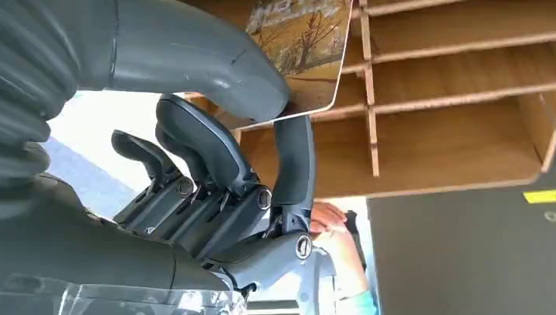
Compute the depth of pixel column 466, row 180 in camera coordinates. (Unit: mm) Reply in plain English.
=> Pixel column 466, row 180 appears at a camera distance of 197 mm.
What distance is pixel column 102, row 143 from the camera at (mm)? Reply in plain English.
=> The distance from the camera to pixel column 102, row 143 is 419 mm.
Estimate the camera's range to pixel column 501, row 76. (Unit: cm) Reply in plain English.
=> Looking through the camera, pixel column 501, row 76 is about 17.4 cm away.
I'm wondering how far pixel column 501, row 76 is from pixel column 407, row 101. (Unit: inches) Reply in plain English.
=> From pixel column 407, row 101 to pixel column 501, row 76 it is 2.0 in.
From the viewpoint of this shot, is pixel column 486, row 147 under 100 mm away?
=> no
